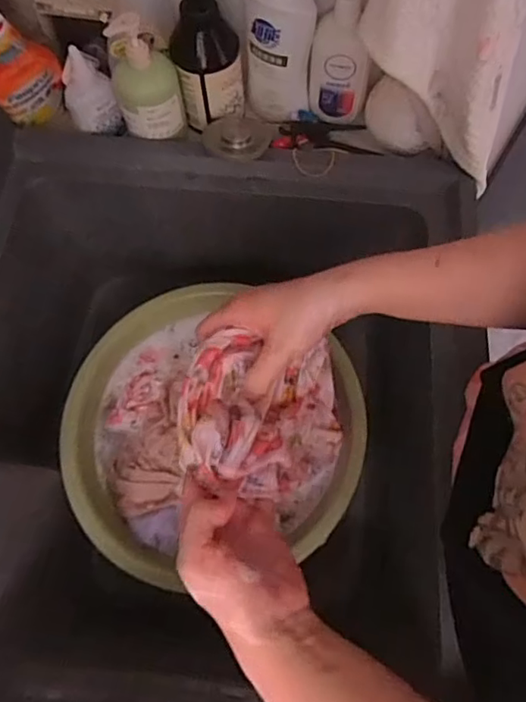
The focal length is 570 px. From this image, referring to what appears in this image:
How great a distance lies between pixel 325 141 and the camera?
0.74 meters

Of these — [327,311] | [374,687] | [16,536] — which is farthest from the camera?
[16,536]

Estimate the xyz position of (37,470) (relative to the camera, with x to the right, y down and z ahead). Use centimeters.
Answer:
(-23.1, 11.3, 63.5)

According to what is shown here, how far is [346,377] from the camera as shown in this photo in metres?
0.67

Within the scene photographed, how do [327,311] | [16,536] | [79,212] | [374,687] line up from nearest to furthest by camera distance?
[374,687] < [327,311] < [16,536] < [79,212]

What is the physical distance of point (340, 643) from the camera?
0.40m

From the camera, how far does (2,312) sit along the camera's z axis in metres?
0.75

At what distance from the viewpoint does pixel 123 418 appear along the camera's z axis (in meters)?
0.72

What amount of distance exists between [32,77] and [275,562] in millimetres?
590

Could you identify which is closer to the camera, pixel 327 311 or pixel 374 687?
pixel 374 687

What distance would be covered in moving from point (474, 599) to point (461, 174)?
0.47 meters

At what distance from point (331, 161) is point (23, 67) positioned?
14.77 inches

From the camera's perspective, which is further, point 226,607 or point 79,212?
point 79,212

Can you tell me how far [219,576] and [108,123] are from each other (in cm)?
56.3

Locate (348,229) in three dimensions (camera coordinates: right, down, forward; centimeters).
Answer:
(11.3, -16.6, 72.0)

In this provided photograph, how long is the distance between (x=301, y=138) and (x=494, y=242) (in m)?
0.39

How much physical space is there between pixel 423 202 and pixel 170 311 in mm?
350

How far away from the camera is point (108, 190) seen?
712 mm

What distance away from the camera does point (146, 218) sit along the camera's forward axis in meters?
0.75

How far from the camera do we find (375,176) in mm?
675

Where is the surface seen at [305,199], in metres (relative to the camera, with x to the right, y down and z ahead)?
(0.054, -0.197, 0.689)

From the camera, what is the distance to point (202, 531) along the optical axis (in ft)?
1.30
